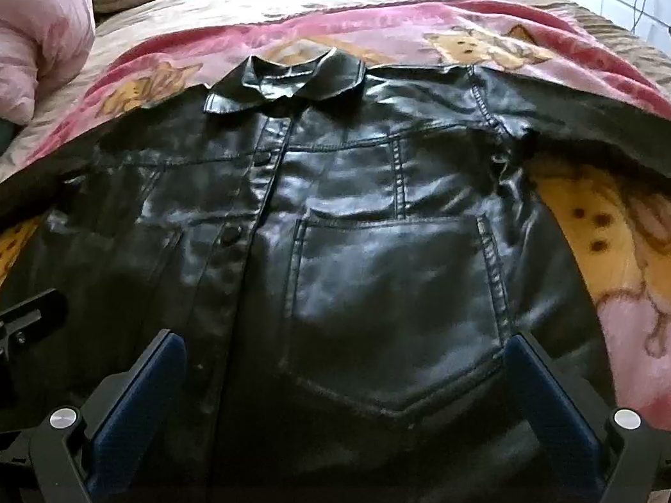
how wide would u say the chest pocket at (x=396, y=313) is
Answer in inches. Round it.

around 5 inches

